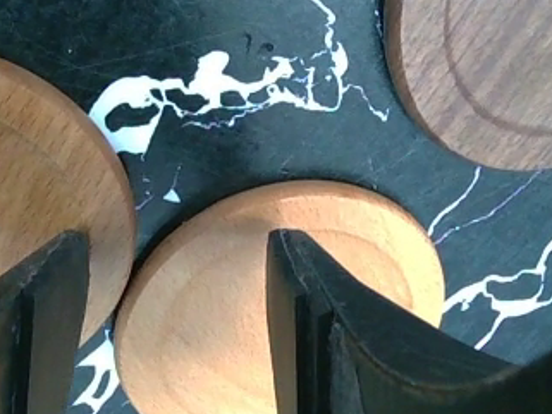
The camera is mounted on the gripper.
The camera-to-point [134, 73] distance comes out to 13.8 centimetres.
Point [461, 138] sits 16.1 centimetres from the camera.
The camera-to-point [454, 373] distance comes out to 7.2 centimetres.
